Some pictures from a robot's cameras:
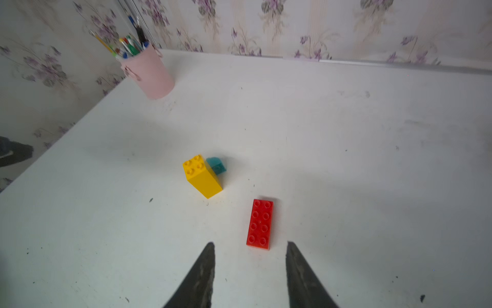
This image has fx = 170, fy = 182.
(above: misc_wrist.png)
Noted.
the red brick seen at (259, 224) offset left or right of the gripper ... Right: 18 mm.
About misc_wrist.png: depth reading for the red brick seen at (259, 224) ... 263 mm.
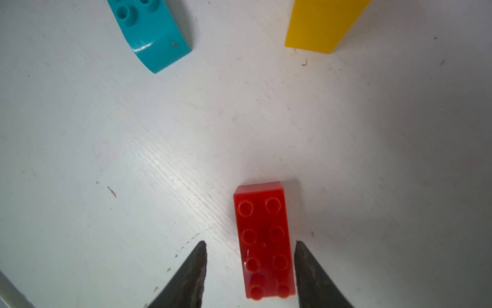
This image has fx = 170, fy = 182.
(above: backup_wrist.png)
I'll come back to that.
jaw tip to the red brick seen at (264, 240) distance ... 12 mm.
